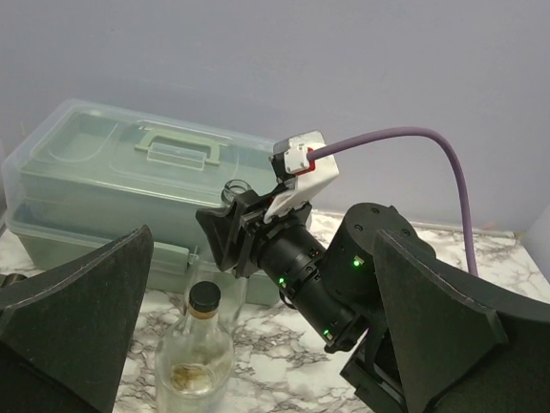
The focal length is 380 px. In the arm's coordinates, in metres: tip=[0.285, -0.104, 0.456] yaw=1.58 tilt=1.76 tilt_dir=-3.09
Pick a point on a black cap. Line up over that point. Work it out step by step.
Black cap: pixel (204, 296)
Where the gripper would land: below the picture
Offset right in the picture ≈ -0.016 m
Offset up in the picture ≈ 0.097 m
Picture right, in the arm's axes = (cos(yaw), sin(yaw)) = (cos(1.58), sin(1.58)) = (-0.009, 1.000)
Picture up, in the arm's axes = (-sin(yaw), cos(yaw)) = (-1.000, -0.009)
Move = offset right × picture right + offset up × picture up = -0.016 × (-0.009, 1.000) + 0.097 × (-1.000, -0.009) = (-0.097, -0.017) m
Goal = tip + move = (0.285, -0.104) + (-0.097, -0.017) = (0.188, -0.121) m
Length of the move = √((-0.097)² + (-0.017)²) = 0.098 m
Lined up before the move (within 0.02 m)? 0.098 ≥ 0.02, so no
